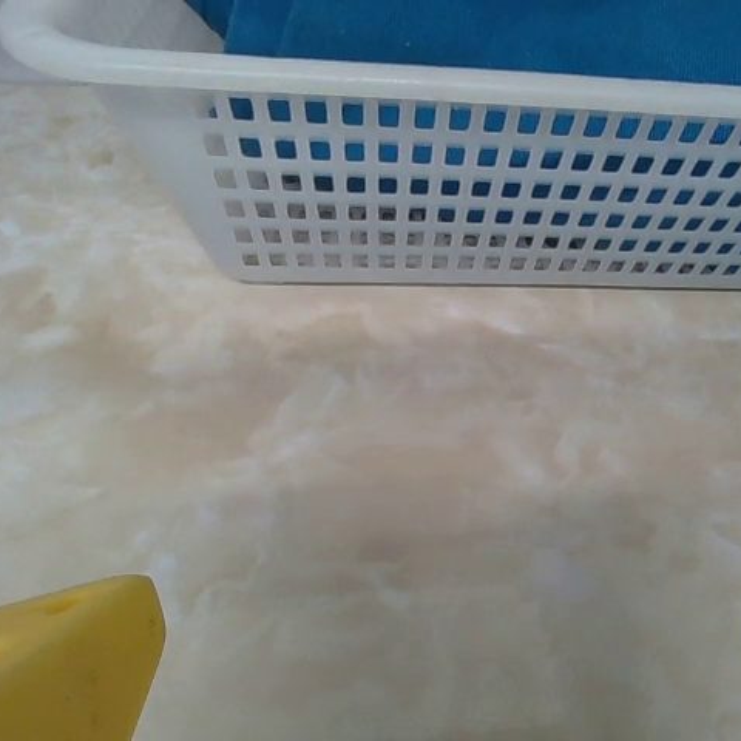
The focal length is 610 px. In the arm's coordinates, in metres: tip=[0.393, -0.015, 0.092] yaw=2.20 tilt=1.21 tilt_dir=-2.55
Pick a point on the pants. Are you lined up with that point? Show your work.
Pants: at (551, 39)
Spot straight below the gripper: (436, 736)
Offset right in the picture ~ 0.033 m
Offset up in the picture ~ 0.203 m
Picture right, in the arm's axes = (cos(yaw), sin(yaw)) = (cos(2.20), sin(2.20)) = (-0.589, 0.808)
Picture up, in the arm's axes = (-sin(yaw), cos(yaw)) = (-0.808, -0.589)
Move = offset right * picture right + offset up * picture up = 0.033 * (-0.589, 0.808) + 0.203 * (-0.808, -0.589) = (-0.183, -0.093) m
Goal = tip + move = (0.393, -0.015) + (-0.183, -0.093) = (0.210, -0.108) m
Length of the move = sqrt((-0.183)**2 + (-0.093)**2) = 0.205 m
Lined up (within 0.02 m)? 0.205 >= 0.02, so no
